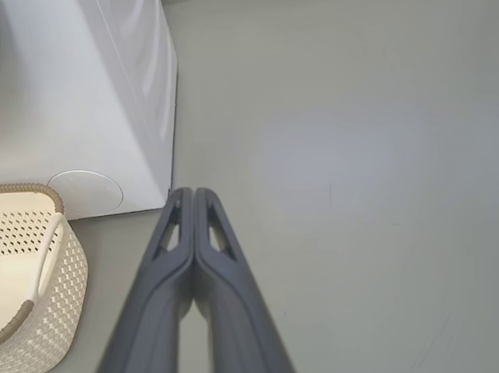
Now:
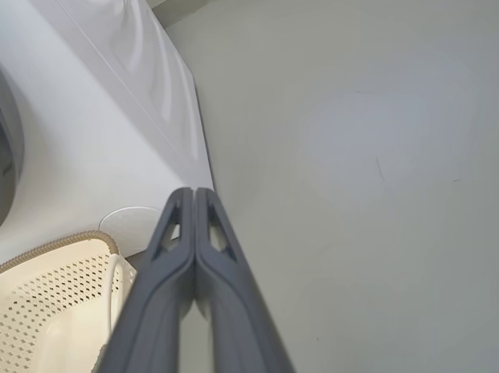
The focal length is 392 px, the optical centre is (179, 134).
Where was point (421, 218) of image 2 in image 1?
[359, 250]
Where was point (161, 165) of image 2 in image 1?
[130, 138]
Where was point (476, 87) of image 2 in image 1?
[437, 144]
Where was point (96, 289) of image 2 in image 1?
[28, 245]
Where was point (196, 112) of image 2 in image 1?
[172, 96]
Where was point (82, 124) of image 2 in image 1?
[62, 73]
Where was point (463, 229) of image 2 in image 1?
[394, 269]
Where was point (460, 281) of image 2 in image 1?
[380, 316]
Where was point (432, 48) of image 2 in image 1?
[407, 98]
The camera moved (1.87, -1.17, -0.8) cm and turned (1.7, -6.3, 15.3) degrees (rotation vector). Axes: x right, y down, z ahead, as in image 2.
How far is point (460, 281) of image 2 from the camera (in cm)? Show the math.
Same point in image 1: (380, 316)
Lens distortion: too large to triangulate
Depth by eye ≈ 37.4 cm
